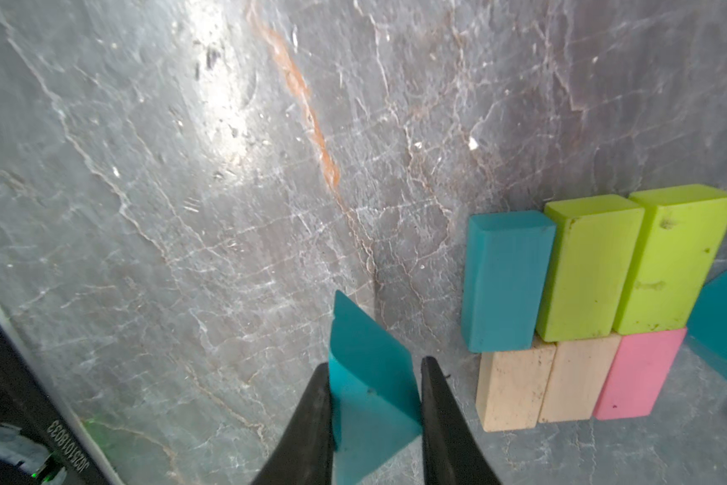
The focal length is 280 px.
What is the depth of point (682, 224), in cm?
10.8
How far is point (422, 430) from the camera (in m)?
0.085
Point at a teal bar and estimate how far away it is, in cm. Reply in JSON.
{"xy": [510, 239], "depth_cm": 10.8}
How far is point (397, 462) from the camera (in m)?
0.195
